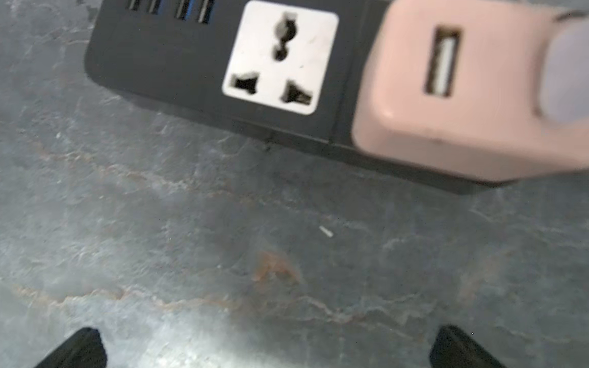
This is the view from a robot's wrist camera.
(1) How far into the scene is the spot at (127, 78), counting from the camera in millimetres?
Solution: About 123 mm.
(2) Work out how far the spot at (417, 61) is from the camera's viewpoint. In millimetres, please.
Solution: Maybe 62 mm.
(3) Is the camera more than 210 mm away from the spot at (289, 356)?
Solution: no
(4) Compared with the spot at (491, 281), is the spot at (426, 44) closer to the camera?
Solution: yes
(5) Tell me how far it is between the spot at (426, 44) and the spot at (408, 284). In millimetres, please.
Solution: Straight line: 94 mm.
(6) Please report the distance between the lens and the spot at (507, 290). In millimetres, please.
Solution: About 129 mm from the camera.
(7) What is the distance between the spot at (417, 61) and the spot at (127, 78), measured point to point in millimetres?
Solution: About 107 mm.
